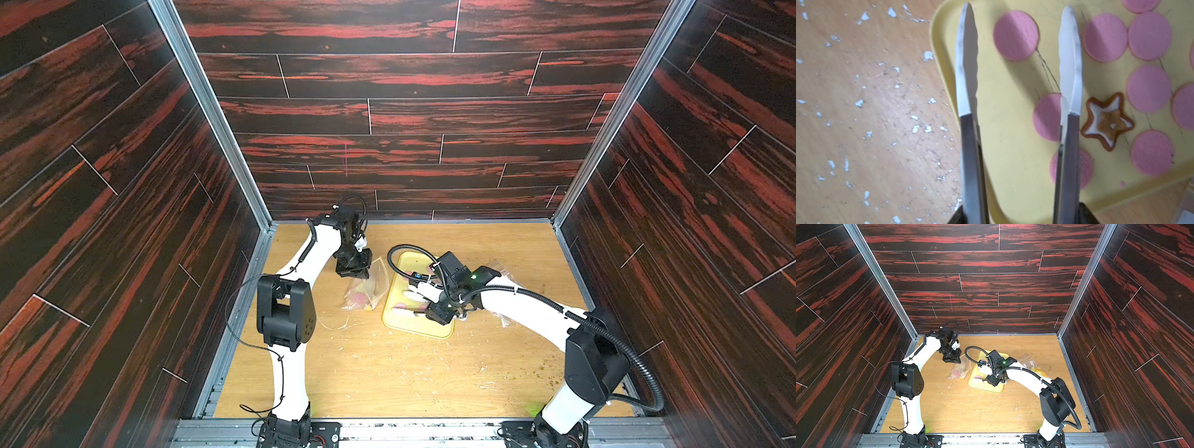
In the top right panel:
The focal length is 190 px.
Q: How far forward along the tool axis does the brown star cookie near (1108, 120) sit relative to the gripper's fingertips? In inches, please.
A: about 3.5 in
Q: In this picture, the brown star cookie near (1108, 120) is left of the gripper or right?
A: right
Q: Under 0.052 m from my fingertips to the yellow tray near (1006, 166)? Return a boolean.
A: false
